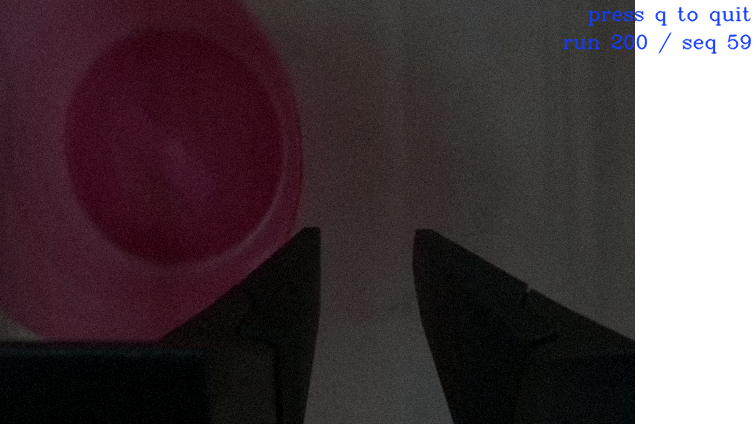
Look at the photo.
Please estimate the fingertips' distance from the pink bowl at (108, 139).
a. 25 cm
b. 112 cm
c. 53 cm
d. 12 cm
d

